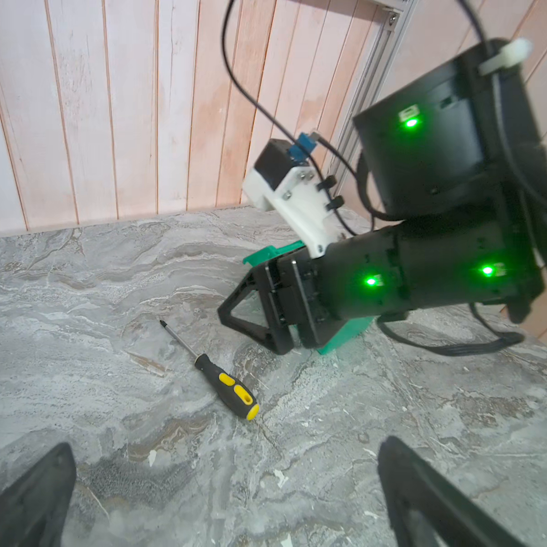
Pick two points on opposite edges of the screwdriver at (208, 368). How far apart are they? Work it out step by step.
Real span ~ 15.5 cm
Opposite edges: (159, 319), (255, 415)
Span in the image = sqrt((255 - 159)**2 + (415 - 319)**2) = 136 px
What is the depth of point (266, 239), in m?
0.56
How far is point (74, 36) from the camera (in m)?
0.40
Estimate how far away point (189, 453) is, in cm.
27.7
